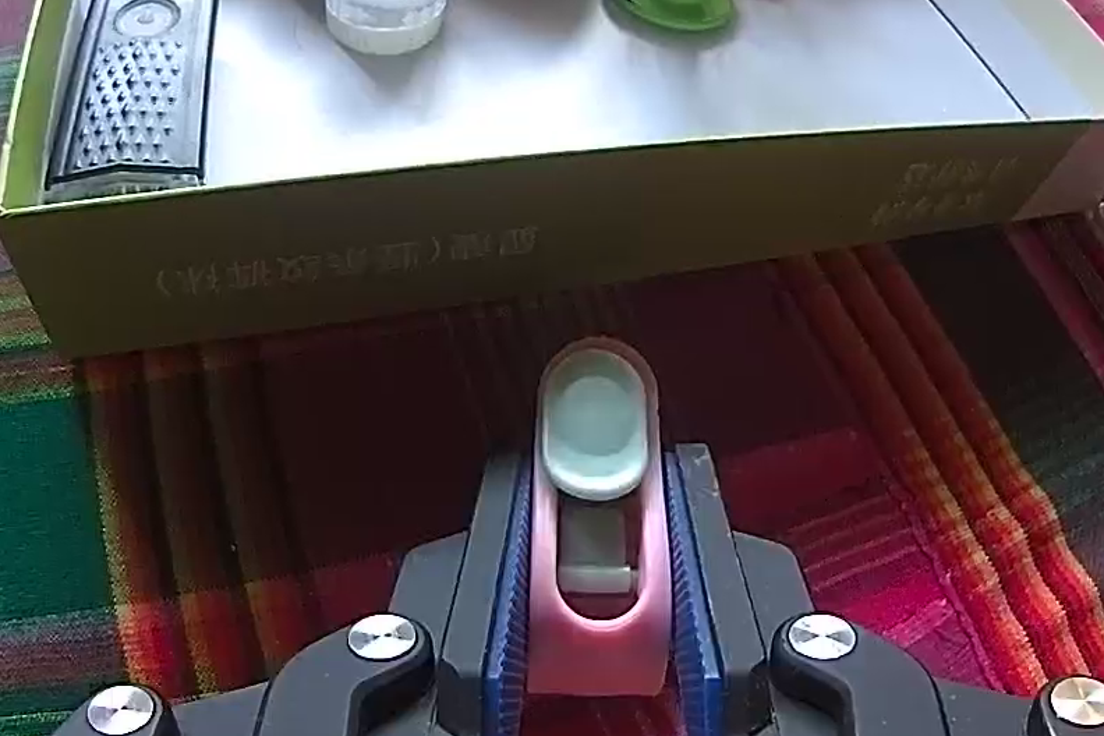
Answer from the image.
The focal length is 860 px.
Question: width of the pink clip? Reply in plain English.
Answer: Width-wise, the pink clip comes in at 0.7 inches.

